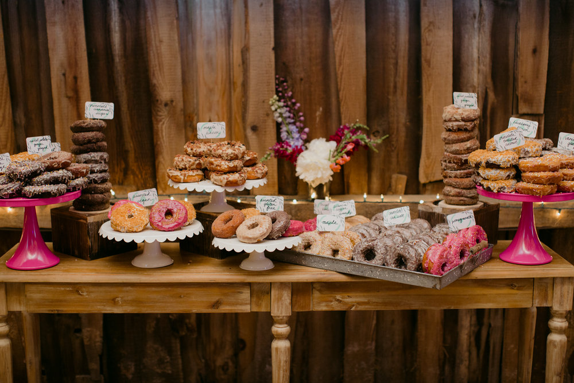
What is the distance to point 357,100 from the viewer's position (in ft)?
9.75

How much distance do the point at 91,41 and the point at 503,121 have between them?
8.11 ft

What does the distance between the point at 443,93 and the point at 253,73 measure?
112cm

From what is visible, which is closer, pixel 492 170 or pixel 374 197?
pixel 492 170

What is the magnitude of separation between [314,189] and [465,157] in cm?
88

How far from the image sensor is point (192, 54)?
2.94 meters

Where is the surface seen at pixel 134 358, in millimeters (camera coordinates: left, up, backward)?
(966, -1055, -3191)

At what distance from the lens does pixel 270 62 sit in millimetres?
2912

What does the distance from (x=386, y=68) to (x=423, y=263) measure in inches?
56.2

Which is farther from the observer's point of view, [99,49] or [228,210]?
[99,49]

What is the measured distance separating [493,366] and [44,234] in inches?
114

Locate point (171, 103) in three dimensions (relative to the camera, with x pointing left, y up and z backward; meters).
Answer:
(0.68, 0.52, -2.96)

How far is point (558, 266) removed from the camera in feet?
7.13

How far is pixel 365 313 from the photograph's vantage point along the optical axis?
124 inches

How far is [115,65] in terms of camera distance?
2.93m

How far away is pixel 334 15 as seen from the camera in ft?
9.50

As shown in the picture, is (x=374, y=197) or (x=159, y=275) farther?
(x=374, y=197)

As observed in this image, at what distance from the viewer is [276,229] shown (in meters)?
2.05

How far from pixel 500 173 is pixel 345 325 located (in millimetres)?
1510

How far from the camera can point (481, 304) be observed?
219 centimetres

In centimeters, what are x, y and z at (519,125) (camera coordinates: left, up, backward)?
(-103, 29, -222)
